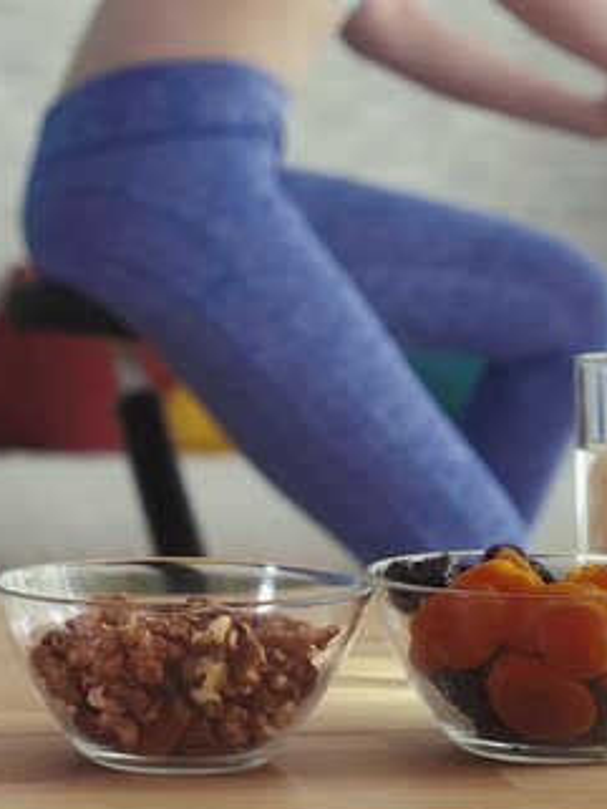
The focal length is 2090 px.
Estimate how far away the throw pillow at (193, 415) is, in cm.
422.7
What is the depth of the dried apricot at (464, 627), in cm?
80.9
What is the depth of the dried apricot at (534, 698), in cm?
80.3
